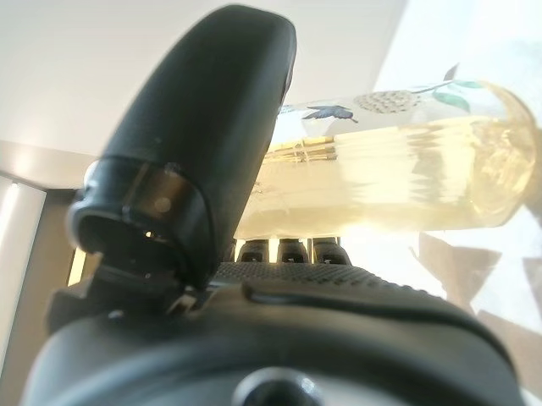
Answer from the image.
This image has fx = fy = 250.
Query: how far away is the spot at (107, 208) from the camera in this shot
[metres]
Result: It's 0.040 meters away.
Query: Now find how far the spot at (153, 52) is from the spot at (107, 208). [metres]
Result: I'd say 0.275 meters.
Query: Depth-wise, which is further back, the spot at (153, 52) or the spot at (296, 98)?
Result: The spot at (296, 98), by depth.
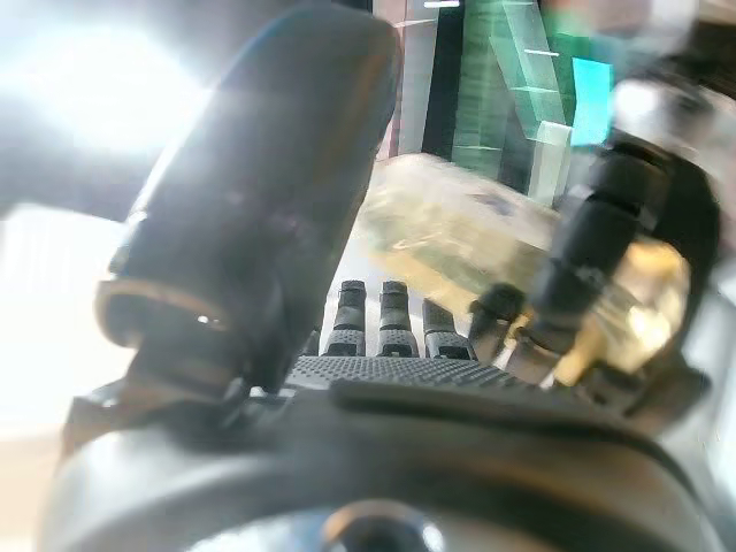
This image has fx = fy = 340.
Query: how far away is the spot at (213, 408) from the camera in this shot
[metres]
Result: It's 0.048 meters away.
Query: Now find how far the spot at (213, 368) is from the spot at (213, 408). [metres]
Result: I'd say 0.005 meters.
